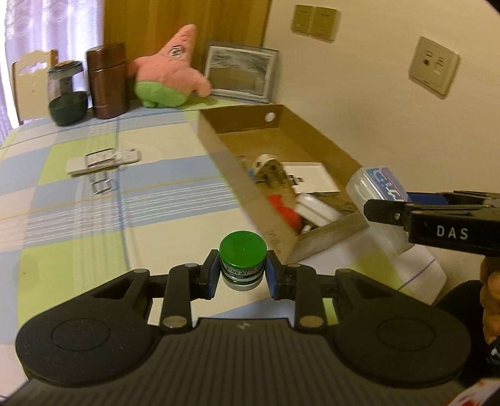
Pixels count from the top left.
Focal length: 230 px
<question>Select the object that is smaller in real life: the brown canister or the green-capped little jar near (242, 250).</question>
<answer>green-capped little jar</answer>
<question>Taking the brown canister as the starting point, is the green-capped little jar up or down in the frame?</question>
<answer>down</answer>
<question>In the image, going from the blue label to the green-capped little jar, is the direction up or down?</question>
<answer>down</answer>
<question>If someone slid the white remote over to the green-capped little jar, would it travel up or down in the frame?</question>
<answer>down</answer>
